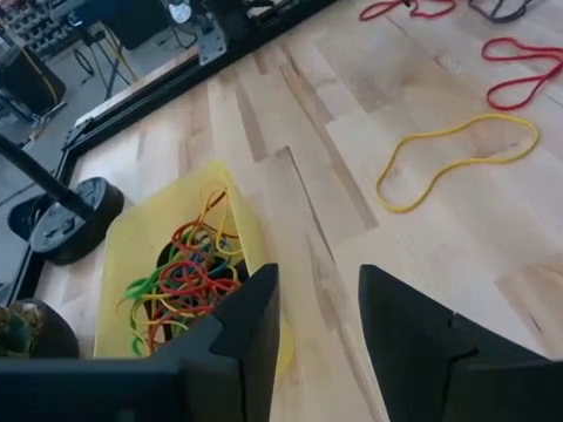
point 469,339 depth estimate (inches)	2.5
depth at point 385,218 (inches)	11.8
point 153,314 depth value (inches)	11.7
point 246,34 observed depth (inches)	24.0
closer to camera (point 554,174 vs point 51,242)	point 554,174
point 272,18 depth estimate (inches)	23.9
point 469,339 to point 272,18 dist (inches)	25.1
